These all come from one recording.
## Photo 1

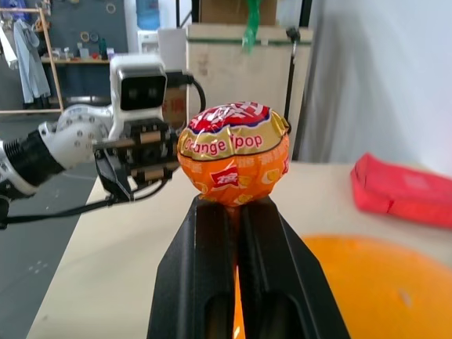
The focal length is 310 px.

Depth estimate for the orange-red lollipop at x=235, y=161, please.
~72 mm.
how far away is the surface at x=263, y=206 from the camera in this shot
~78 mm.
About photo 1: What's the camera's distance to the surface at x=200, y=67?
~897 mm.
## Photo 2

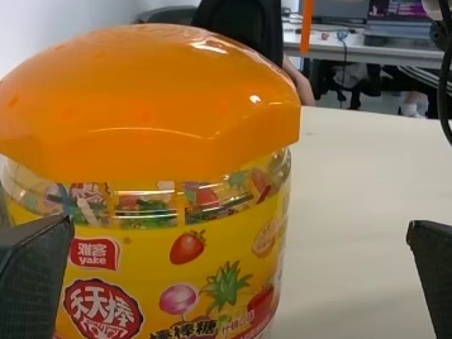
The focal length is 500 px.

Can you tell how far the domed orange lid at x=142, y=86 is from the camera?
~173 mm.
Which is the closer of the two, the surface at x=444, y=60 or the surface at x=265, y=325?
The surface at x=265, y=325.
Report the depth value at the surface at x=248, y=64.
~201 mm.
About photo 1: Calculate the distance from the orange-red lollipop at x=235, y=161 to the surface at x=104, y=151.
~213 mm.
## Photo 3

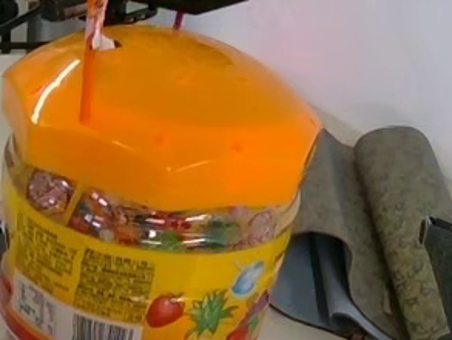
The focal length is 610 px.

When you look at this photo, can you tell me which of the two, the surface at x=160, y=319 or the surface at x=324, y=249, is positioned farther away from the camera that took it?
The surface at x=324, y=249.
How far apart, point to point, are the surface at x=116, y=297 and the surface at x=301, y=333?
~226 mm.
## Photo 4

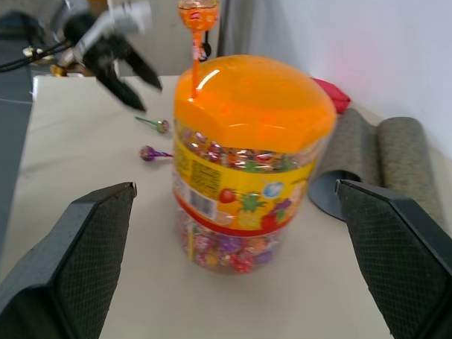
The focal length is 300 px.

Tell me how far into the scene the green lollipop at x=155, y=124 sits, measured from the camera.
~533 mm.
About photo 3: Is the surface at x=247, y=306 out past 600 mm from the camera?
No.
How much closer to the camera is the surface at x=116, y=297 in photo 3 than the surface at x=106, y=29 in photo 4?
104 mm.
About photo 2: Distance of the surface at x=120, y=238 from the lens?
~180 mm.
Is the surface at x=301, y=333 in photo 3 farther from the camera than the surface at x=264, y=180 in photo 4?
Yes.
